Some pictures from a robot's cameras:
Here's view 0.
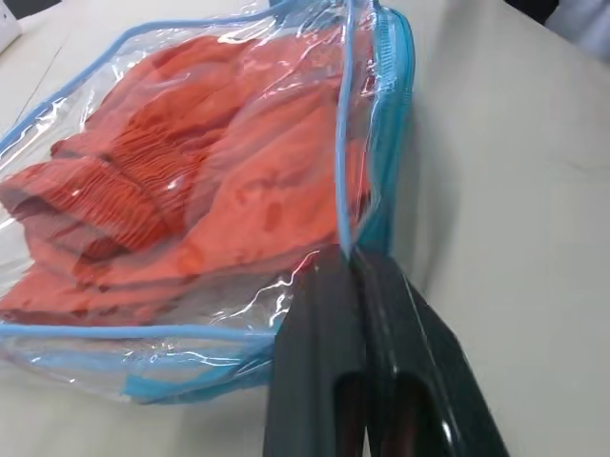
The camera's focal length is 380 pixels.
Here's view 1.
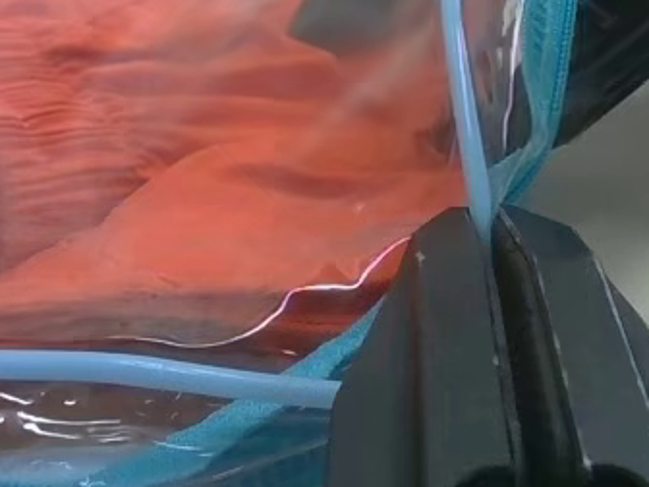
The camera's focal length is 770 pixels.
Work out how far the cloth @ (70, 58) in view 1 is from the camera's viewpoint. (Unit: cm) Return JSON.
{"estimate_cm": 17}
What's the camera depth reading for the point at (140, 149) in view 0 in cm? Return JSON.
{"estimate_cm": 17}
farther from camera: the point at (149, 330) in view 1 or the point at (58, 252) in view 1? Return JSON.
{"estimate": "point at (58, 252) in view 1"}
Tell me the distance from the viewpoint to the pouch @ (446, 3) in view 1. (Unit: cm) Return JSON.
{"estimate_cm": 12}
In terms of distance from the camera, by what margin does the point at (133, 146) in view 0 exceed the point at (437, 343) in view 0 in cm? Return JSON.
{"estimate_cm": 10}
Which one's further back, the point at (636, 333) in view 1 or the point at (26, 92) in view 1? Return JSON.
{"estimate": "point at (26, 92) in view 1"}
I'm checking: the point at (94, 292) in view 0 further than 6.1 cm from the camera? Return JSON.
{"estimate": true}
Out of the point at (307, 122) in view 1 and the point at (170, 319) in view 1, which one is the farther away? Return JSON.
{"estimate": "point at (307, 122) in view 1"}
